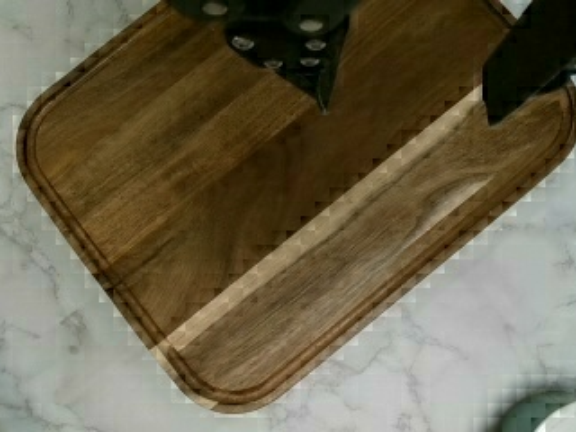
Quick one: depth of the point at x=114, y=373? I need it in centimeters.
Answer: 44.4 centimeters
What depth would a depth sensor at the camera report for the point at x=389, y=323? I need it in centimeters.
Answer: 43.4 centimeters
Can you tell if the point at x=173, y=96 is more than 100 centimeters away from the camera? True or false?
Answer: False
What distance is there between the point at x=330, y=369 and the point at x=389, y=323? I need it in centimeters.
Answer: 5.9 centimeters
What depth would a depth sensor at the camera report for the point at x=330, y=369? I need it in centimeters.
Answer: 43.3 centimeters
